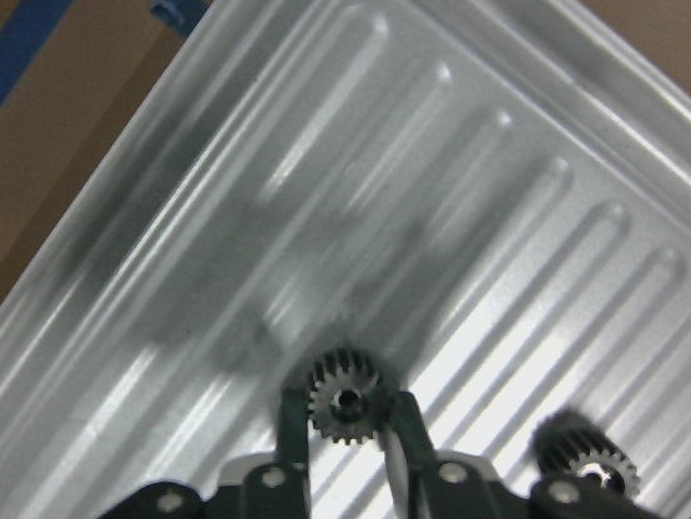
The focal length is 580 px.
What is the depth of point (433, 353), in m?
0.15
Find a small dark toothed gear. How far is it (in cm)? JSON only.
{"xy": [348, 393], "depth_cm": 15.0}
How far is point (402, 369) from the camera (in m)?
0.15
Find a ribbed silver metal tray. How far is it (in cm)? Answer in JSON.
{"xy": [398, 154], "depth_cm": 14.7}
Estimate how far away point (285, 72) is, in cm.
14.2
